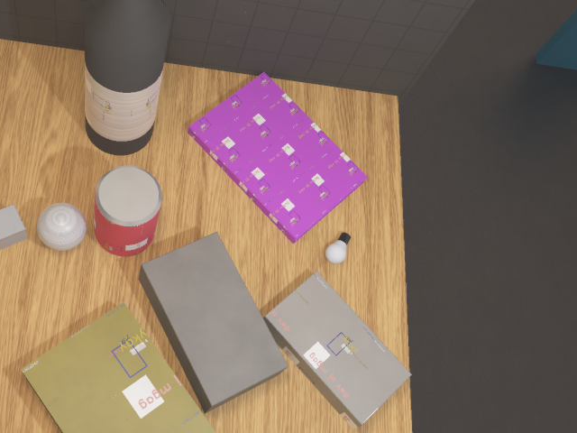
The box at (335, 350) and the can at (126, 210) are thirty centimetres apart.
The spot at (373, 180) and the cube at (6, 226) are forty-eight centimetres apart.
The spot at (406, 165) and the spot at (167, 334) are one hundred twenty-six centimetres apart.
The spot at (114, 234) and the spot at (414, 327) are one hundred fifteen centimetres apart.
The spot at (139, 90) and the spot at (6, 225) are twenty-two centimetres apart.
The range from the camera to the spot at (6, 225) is eighty-eight centimetres.
